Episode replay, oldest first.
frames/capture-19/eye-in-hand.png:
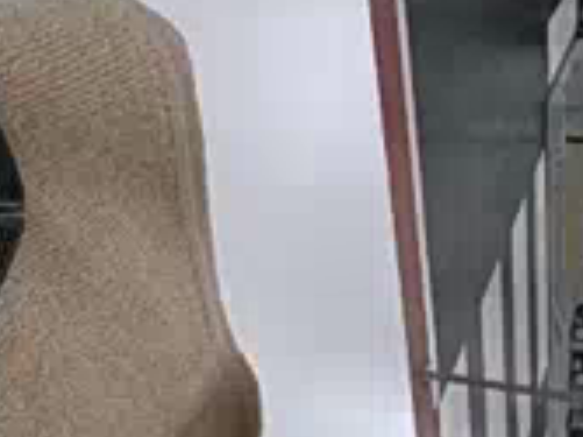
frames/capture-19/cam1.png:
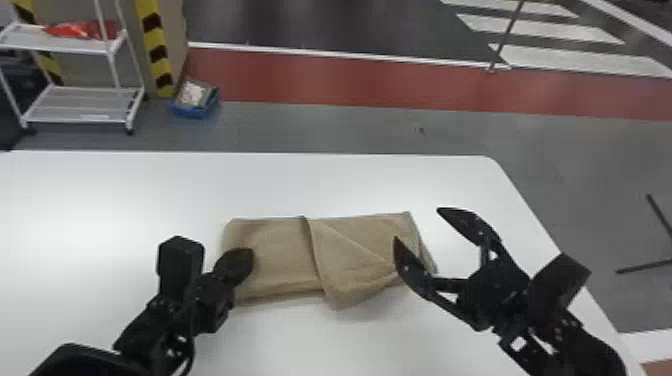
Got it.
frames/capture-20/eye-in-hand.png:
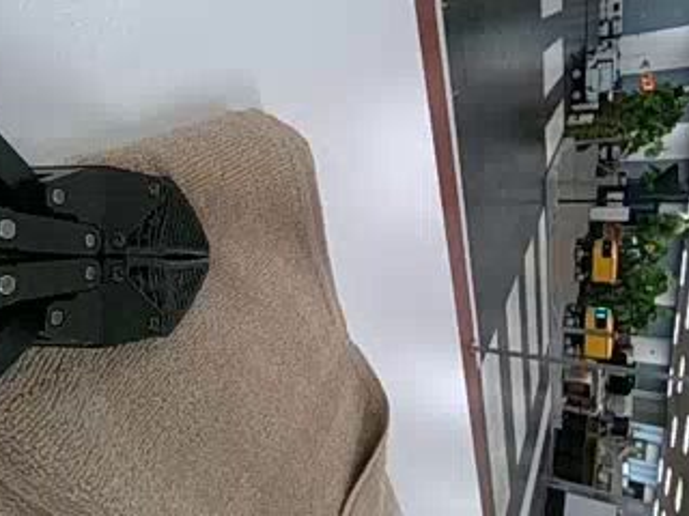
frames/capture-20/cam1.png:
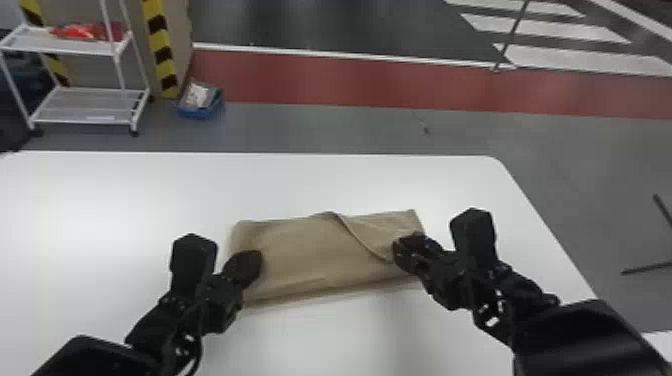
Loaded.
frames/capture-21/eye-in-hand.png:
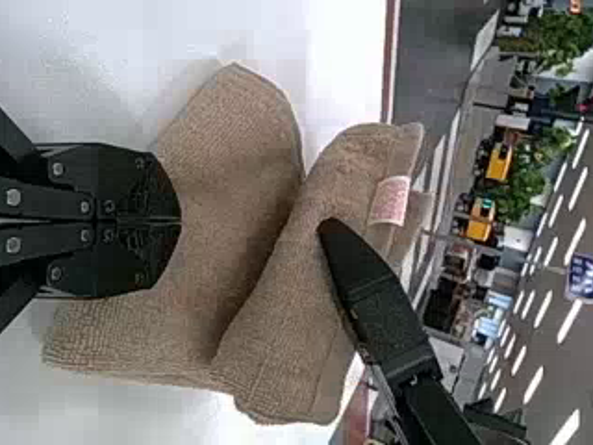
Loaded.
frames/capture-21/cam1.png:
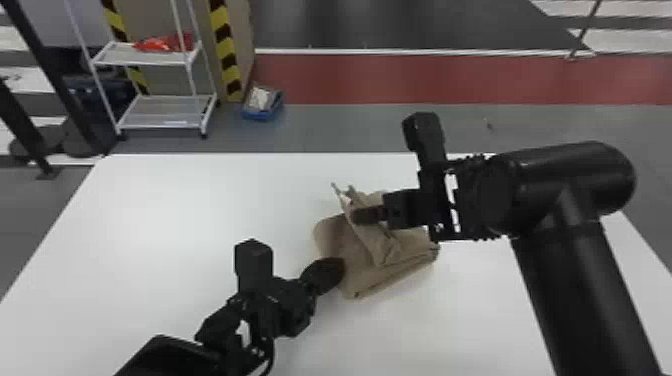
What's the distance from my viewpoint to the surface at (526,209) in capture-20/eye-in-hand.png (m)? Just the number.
4.28
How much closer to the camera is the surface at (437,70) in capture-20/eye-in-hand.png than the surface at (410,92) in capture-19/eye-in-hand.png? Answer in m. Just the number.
0.79
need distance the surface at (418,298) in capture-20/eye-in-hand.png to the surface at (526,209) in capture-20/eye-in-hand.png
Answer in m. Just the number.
4.24
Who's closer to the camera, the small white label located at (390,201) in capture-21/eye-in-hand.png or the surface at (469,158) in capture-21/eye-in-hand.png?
small white label located at (390,201) in capture-21/eye-in-hand.png
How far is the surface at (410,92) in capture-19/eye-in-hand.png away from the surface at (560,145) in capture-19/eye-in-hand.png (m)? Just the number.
4.03
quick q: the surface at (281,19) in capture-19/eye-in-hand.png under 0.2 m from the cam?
no
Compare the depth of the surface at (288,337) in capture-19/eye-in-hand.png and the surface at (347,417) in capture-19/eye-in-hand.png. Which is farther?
surface at (347,417) in capture-19/eye-in-hand.png
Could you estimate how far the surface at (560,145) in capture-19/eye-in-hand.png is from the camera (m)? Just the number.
6.79
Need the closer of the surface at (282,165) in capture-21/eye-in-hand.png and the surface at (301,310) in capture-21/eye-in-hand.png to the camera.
surface at (301,310) in capture-21/eye-in-hand.png
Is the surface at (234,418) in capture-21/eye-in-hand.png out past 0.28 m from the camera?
yes
